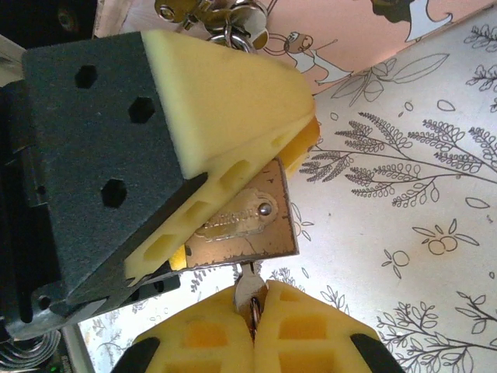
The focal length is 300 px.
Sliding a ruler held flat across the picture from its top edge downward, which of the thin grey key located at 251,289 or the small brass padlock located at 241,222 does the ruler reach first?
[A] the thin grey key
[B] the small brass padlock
B
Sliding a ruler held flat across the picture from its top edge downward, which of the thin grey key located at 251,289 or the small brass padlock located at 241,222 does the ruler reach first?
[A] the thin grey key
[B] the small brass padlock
B
